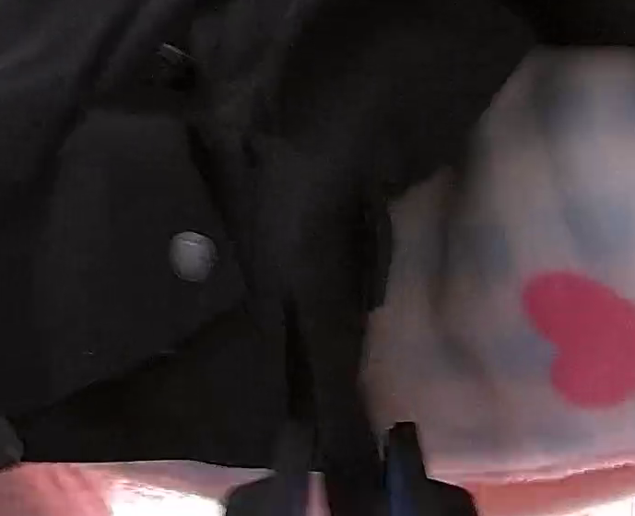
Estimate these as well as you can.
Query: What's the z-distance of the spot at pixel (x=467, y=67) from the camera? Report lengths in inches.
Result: Roughly 3.9 inches.
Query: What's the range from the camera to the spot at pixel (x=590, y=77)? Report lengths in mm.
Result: Somewhere near 106 millimeters.
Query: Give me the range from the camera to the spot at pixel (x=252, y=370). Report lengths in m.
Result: I'd estimate 0.123 meters.
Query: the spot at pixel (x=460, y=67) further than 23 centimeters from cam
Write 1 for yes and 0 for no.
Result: 0
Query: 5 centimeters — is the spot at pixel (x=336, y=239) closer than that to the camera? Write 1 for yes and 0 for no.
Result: 0
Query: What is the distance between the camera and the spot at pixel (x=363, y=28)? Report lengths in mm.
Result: 102 millimeters or so.
